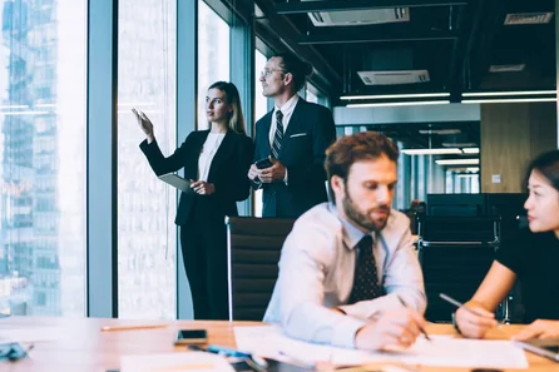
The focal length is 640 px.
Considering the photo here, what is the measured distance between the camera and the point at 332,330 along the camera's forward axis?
1481 millimetres

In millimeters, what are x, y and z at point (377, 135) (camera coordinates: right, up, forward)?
(314, 160, 2049)

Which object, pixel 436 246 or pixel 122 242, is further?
pixel 436 246

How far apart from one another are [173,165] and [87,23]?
101 centimetres

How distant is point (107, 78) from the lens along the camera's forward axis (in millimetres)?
3757

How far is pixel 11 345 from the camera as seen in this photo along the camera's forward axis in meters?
1.50

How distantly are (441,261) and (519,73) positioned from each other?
7444mm

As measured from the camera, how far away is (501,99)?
9316 mm

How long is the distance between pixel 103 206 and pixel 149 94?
1.02 m

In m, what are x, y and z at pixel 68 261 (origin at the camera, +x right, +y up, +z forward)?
(-1.18, -0.42, 3.63)

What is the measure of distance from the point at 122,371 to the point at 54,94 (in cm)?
248

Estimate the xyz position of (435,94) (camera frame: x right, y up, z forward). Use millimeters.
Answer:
(2118, 1241, 8704)

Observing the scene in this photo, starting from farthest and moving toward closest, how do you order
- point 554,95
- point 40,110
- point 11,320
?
point 554,95
point 40,110
point 11,320

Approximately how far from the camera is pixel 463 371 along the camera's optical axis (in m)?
1.24

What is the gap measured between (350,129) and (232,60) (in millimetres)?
7589

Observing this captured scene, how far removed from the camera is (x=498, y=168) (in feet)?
35.5

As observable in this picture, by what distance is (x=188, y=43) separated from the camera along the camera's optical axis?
4837 mm

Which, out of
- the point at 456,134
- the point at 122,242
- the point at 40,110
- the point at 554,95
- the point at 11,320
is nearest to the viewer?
the point at 11,320

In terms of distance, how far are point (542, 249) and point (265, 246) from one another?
93 cm

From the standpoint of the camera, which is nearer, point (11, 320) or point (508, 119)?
point (11, 320)

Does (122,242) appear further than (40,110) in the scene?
Yes

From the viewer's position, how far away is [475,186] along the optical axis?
30.0m

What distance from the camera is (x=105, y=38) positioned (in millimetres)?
3758
